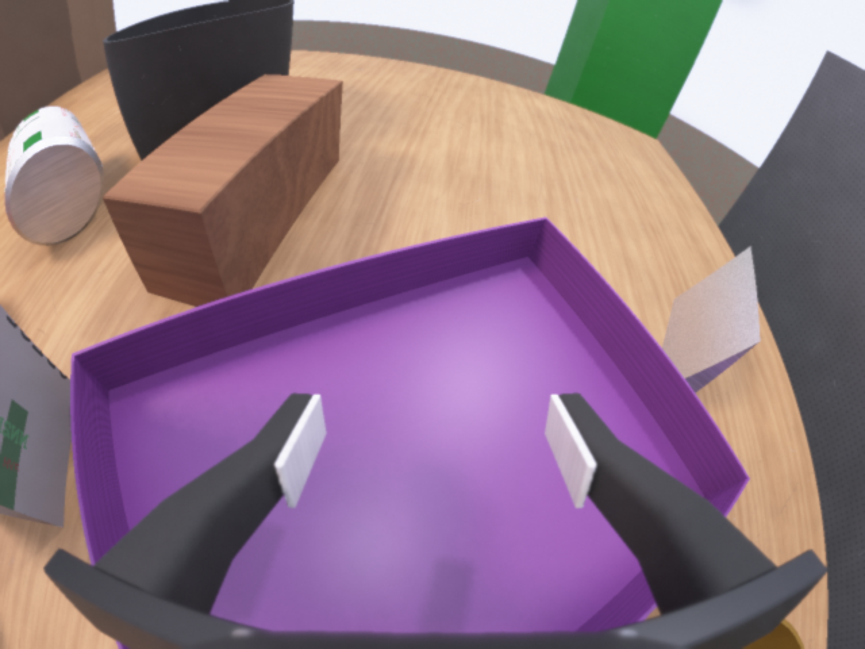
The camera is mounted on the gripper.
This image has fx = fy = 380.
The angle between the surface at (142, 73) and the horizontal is 88°.
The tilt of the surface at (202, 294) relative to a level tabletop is 90°.
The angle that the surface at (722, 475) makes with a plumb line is 0°.
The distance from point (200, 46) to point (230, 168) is 12.4 cm.
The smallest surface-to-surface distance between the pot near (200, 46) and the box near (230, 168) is 0.8 cm.
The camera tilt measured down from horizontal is 52°.
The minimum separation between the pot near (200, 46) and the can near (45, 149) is 3.1 cm.
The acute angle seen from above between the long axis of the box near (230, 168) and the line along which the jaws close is 81°.
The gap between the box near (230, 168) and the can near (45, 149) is 8.0 cm.
